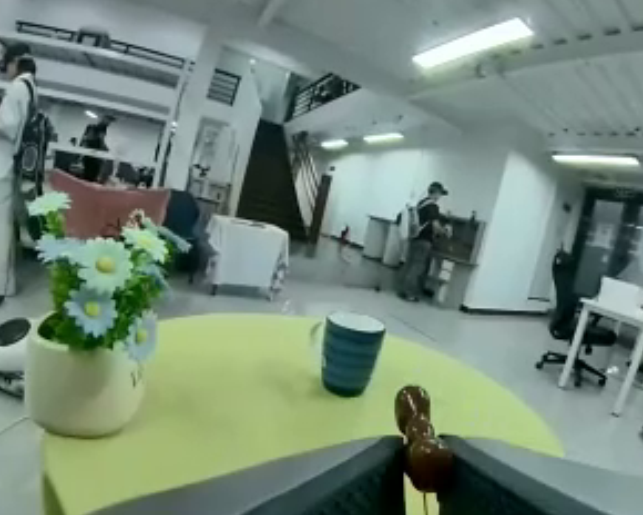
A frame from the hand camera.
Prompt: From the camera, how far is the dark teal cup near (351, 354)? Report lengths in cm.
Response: It's 40.9 cm away.

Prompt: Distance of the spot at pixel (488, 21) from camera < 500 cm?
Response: Yes.

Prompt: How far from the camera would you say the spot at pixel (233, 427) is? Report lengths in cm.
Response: 32.6 cm, roughly.

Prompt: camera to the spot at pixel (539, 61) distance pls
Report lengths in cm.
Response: Roughly 256.2 cm.

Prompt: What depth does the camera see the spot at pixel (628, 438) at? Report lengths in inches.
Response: Estimated at 60.4 in.

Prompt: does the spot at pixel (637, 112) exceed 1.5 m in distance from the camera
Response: Yes.

